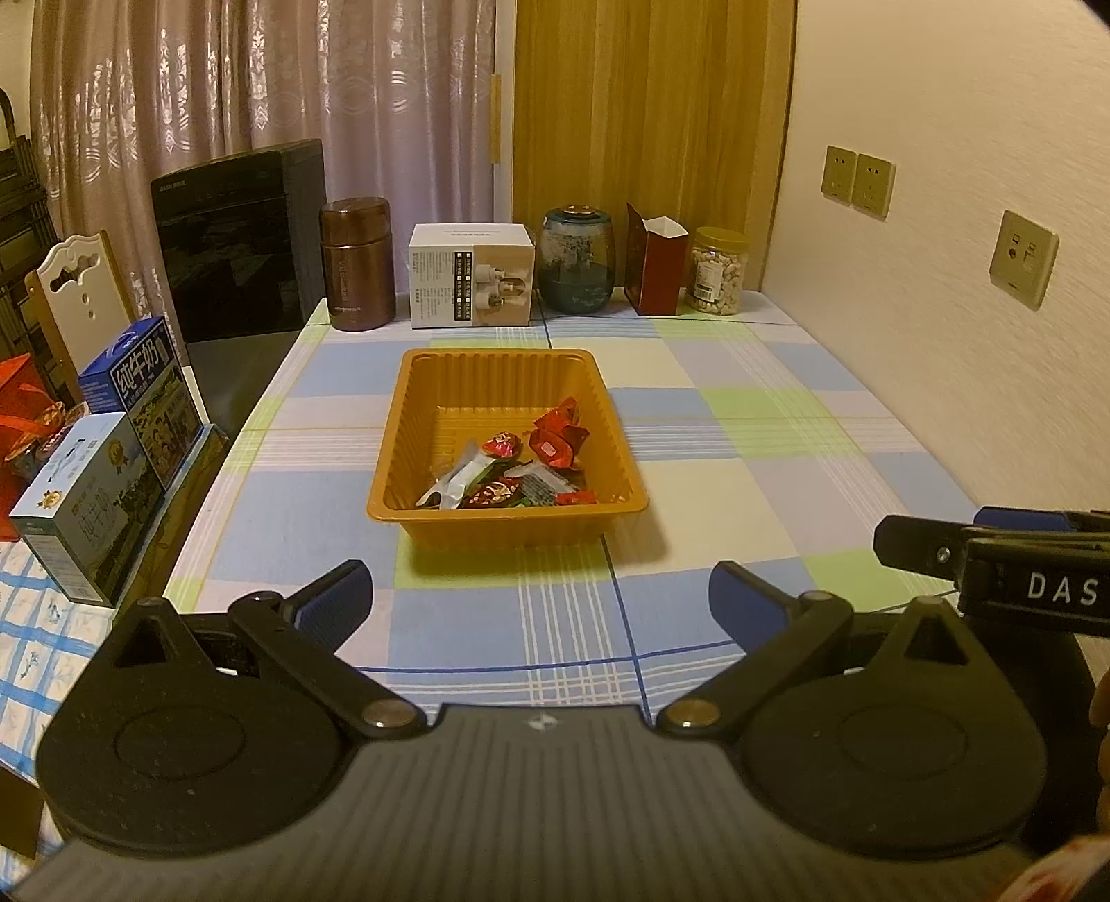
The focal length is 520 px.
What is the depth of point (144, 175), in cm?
126.3
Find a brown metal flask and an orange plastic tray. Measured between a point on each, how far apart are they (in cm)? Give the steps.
Brown metal flask: pixel (356, 236), depth ≈ 68.7 cm
Orange plastic tray: pixel (452, 396), depth ≈ 59.4 cm
Offset across the image ≈ 30.0 cm
Depth offset = 68.7 − 59.4 = 9.3 cm
Distance = √(offset across the image² + depth offset²) = √(30.0² + 9.3²) = 31.4 cm
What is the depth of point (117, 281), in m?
1.121
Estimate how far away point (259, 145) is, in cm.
133.2
